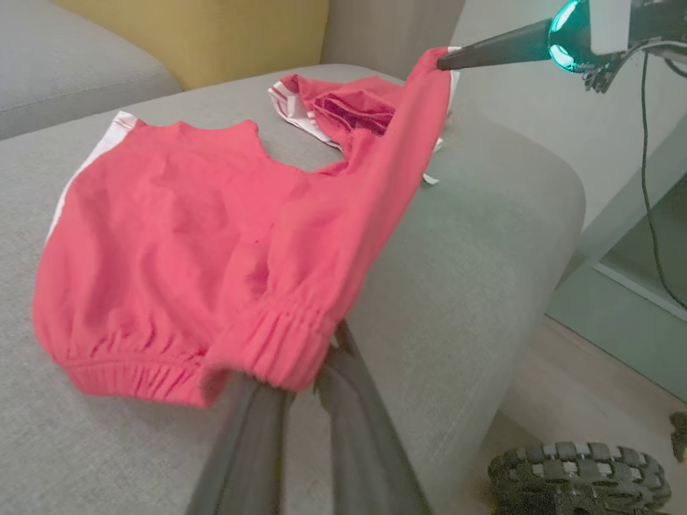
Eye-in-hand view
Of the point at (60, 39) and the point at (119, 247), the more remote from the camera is the point at (60, 39).
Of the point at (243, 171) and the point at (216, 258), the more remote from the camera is the point at (243, 171).
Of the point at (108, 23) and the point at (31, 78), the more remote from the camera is the point at (108, 23).
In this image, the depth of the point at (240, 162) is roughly 0.30 metres.
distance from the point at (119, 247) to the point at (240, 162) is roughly 0.14 metres
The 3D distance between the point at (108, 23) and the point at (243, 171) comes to 0.72 metres.
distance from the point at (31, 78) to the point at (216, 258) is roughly 0.51 metres
